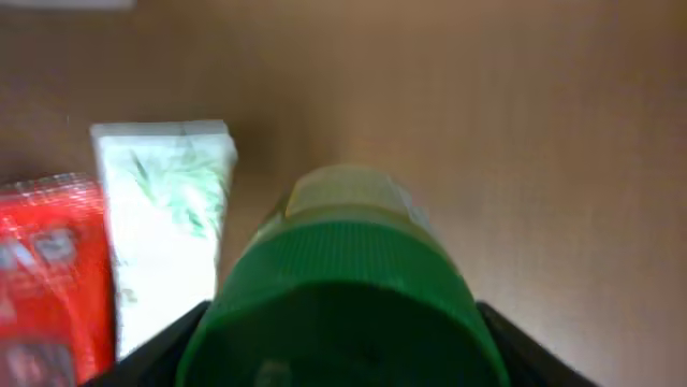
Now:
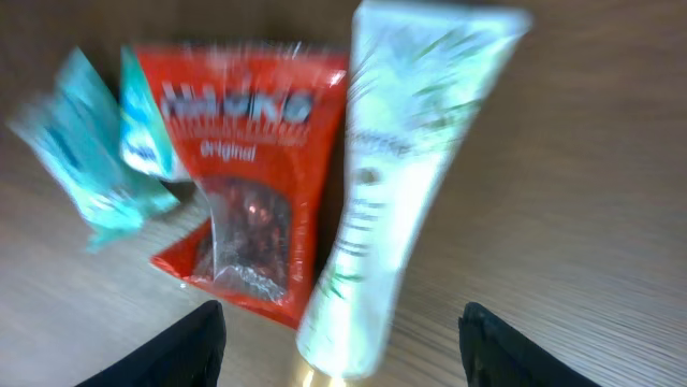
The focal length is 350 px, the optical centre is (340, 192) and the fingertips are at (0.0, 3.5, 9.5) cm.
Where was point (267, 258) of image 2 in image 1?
out of view
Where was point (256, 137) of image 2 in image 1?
[10, 287]
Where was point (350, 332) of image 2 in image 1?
out of view
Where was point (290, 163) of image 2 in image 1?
[60, 303]
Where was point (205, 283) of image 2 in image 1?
out of view
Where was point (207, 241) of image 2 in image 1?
out of view
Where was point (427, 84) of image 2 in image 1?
[175, 194]
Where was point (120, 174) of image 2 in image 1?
out of view
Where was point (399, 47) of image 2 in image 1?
[144, 166]
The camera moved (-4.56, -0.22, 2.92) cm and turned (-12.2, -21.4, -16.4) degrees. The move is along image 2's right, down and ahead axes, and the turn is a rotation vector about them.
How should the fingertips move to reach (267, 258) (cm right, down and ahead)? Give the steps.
Match in image 1: out of view, so can't triangulate
Depth ≈ 20.3 cm
Right of the camera = (x − centre x) × depth / focal length = (267 − 340) × 20.3 / 350 = -4.2 cm
Down from the camera = (y − centre y) × depth / focal length = (258 − 192) × 20.3 / 350 = 3.8 cm
From the fingertips = (right, down, depth) − fingertips = (-4.2, 3.8, 20.3) − (0.0, 3.5, 9.5) = (-4.2, 0.3, 10.8) cm
If I closed now, would that point be between the fingertips? no
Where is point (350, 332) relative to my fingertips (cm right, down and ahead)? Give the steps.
Match in image 1: out of view, so can't triangulate
Depth ≈ 17.1 cm
Right of the camera = (x − centre x) × depth / focal length = (350 − 340) × 17.1 / 350 = 0.5 cm
Down from the camera = (y − centre y) × depth / focal length = (332 − 192) × 17.1 / 350 = 6.8 cm
From the fingertips = (right, down, depth) − fingertips = (0.5, 6.8, 17.1) − (0.0, 3.5, 9.5) = (0.5, 3.3, 7.6) cm
If I closed now, would that point be between the fingertips? no
